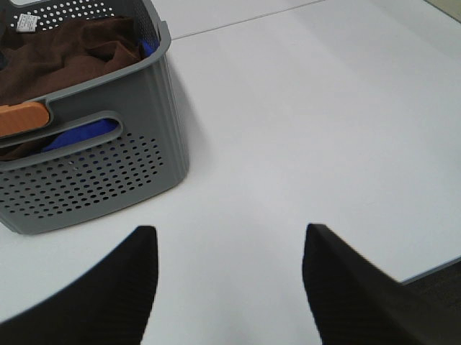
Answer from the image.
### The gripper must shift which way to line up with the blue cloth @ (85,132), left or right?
left

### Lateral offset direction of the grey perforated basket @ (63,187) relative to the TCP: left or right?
left

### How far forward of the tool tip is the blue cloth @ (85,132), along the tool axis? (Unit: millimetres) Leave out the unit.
228

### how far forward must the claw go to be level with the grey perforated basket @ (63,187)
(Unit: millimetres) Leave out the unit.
237

